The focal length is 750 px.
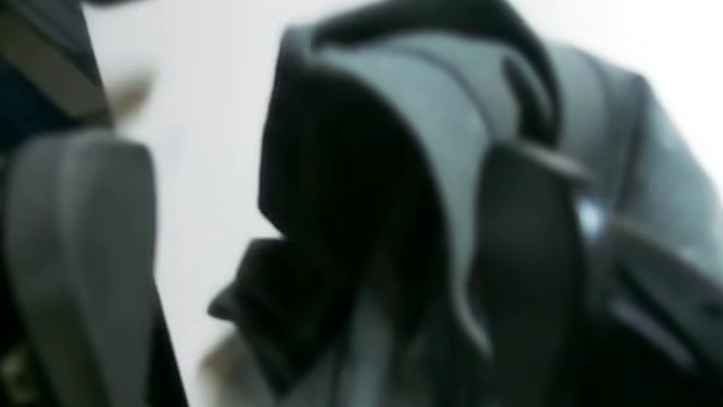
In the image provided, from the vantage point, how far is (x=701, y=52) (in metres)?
0.256

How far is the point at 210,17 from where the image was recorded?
348 mm

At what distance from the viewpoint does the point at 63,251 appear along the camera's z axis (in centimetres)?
7.8

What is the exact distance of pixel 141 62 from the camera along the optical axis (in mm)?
354

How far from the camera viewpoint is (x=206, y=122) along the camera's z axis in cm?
32.3

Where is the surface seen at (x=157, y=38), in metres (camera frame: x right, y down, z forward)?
(-0.098, -0.078, 0.356)

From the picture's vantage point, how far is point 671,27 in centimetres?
26.4

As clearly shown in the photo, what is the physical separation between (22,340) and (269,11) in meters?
0.275

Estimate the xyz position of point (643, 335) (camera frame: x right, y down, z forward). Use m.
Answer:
(0.028, 0.014, 0.077)

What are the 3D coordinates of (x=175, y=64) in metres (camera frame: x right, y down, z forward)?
(-0.086, -0.063, 0.344)

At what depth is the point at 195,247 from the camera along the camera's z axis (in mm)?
298

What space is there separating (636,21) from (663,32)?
0.011 m

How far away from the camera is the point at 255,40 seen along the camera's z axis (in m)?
0.332

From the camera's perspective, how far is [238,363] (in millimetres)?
268
